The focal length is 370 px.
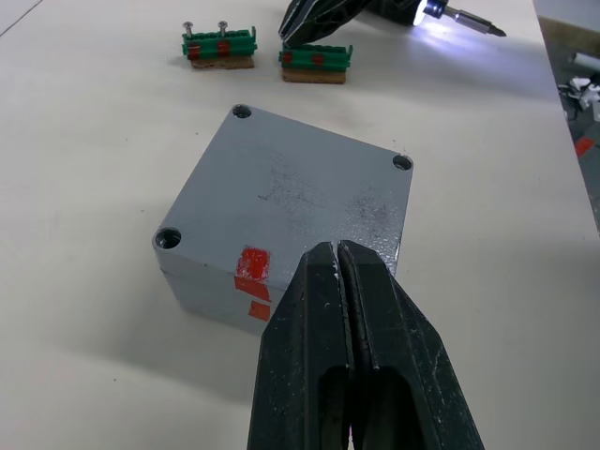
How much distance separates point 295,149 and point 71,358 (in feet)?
0.39

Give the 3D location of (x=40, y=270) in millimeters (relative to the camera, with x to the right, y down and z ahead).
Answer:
(-113, 21, 158)

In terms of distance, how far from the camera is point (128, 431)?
0.13 meters

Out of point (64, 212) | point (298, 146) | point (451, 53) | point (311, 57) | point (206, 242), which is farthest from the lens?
point (451, 53)

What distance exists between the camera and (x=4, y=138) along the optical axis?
0.19 m

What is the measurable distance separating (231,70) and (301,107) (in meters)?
0.06

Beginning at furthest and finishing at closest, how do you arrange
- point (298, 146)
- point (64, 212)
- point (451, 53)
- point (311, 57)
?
point (451, 53) > point (311, 57) > point (64, 212) > point (298, 146)

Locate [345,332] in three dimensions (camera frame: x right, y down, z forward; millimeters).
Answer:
(8, 19, 64)

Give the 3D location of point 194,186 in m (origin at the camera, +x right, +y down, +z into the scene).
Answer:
(-0.037, -0.013, 0.127)

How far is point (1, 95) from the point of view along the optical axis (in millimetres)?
210

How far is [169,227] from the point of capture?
0.12 m

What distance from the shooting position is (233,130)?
14.4 centimetres

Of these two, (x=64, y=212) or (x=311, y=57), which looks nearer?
(x=64, y=212)

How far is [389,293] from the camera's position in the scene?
0.07 metres

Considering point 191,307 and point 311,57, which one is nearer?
point 191,307

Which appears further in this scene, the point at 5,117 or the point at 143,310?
the point at 5,117

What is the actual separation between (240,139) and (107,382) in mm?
106

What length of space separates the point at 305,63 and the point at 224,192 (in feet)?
0.51

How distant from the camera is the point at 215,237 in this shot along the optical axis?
4.60 inches

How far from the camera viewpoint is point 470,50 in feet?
0.99

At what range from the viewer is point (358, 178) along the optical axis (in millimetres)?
138

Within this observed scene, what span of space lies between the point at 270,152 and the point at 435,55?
220 millimetres

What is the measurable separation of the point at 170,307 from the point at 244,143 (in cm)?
7.6
